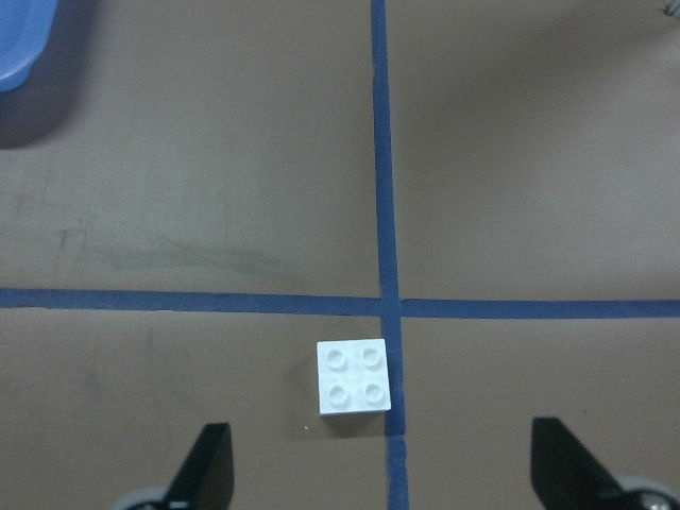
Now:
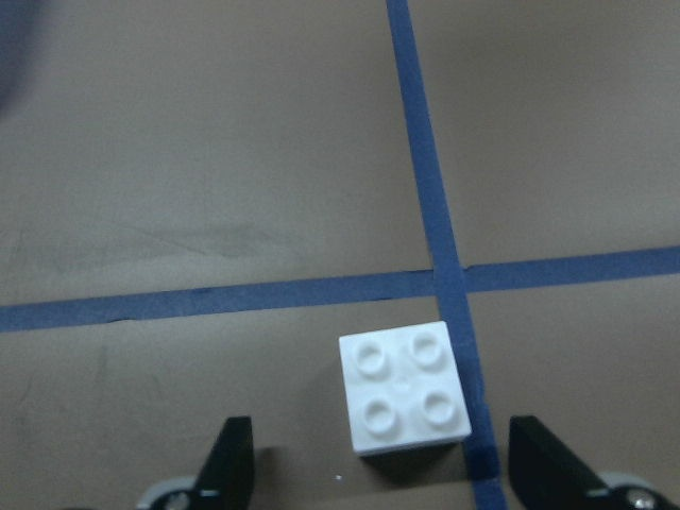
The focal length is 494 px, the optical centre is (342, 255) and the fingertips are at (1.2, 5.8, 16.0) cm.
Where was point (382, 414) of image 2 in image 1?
[340, 393]
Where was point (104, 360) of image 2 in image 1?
[150, 337]
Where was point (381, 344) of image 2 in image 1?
[344, 350]
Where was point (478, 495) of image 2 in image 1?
[390, 445]
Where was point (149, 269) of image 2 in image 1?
[183, 274]
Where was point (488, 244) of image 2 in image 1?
[419, 285]
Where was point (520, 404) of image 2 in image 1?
[423, 393]
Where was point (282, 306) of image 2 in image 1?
[276, 312]
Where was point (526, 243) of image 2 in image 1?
[444, 287]
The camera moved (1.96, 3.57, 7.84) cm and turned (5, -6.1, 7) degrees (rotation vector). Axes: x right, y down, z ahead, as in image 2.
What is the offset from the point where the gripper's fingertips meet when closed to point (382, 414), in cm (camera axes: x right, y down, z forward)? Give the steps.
Match in image 1: (340, 393)
Lens distortion: small
Without the rotation = (340, 393) rotated by (-5, 6.1, -7) degrees = (414, 438)
Parallax in x = 414 - 382 = 32 px
Pixels from centre = 414 - 342 = 72 px
Depth = (focal length * move right - pixels from centre * move ahead) / parallax = (494 * 1.96 - 72 * 7.84) / 32 = (968.24 - 564.48) / 32 = 403.76 / 32 = 12.6 cm
Right of the camera = (x - centre x) * depth / focal length = (382 - 342) * 12.6 / 494 = 1.0 cm
Down from the camera = (y - centre y) * depth / focal length = (414 - 255) * 12.6 / 494 = 4.1 cm
From the fingertips = (right, down, depth) - fingertips = (1.0, 4.1, 12.6) - (1.2, 5.8, 16.0) = (-0.2, -1.7, -3.4) cm
Would closing now pinch that exact spot? no
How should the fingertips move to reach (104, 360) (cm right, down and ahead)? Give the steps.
Match in image 1: (150, 337)
Lens distortion: small
Without the rotation = (150, 337) rotated by (-5, 6.1, -7) degrees = (219, 398)
Parallax in x = 219 - 104 = 115 px
Pixels from centre = 219 - 342 = -123 px
Depth = (focal length * move right - pixels from centre * move ahead) / parallax = (494 * 1.96 - (-123) * 7.84) / 115 = (968.24 - (-964.32)) / 115 = 1932.56 / 115 = 16.8 cm
Right of the camera = (x - centre x) * depth / focal length = (104 - 342) * 16.8 / 494 = -8.1 cm
Down from the camera = (y - centre y) * depth / focal length = (360 - 255) * 16.8 / 494 = 3.6 cm
From the fingertips = (right, down, depth) - fingertips = (-8.1, 3.6, 16.8) - (1.2, 5.8, 16.0) = (-9.3, -2.2, 0.8) cm
Would closing now pinch that exact spot? no
